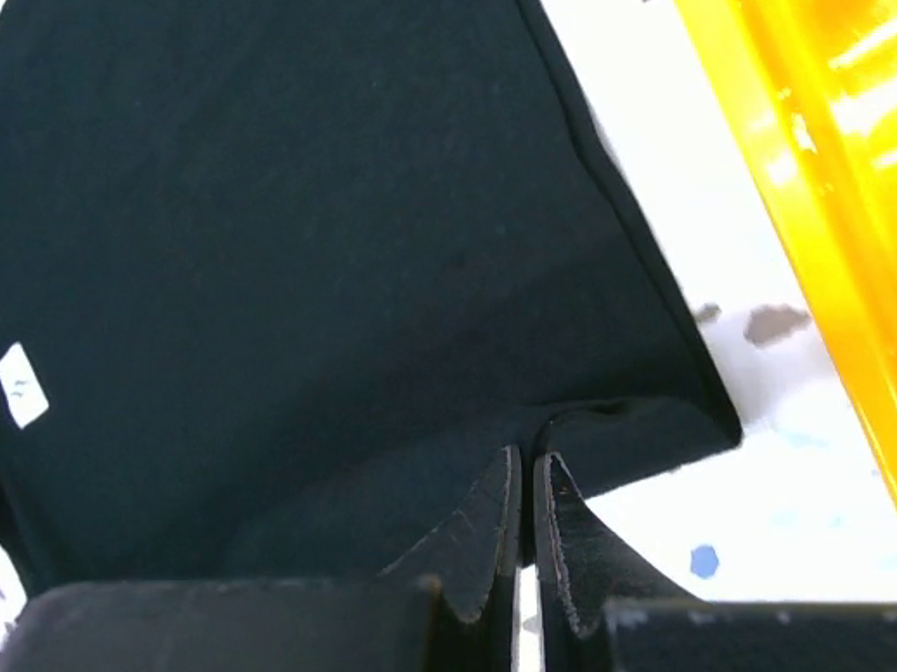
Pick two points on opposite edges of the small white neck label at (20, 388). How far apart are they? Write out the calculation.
True span ~ 4.9 cm
Edge pixels: (5, 355), (35, 420)
Span in the image = sqrt((35 - 5)**2 + (420 - 355)**2) = 72 px
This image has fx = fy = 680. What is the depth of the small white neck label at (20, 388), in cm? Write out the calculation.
Depth = focal length * true span / span in the image = 680 * 4.9 / 72 = 46.3 cm
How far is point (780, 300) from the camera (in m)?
0.22
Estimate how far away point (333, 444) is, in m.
0.33
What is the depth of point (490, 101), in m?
0.25
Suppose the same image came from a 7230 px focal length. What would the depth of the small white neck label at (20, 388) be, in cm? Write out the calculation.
Depth = focal length * true span / span in the image = 7230 * 4.9 / 72 = 492.0 cm
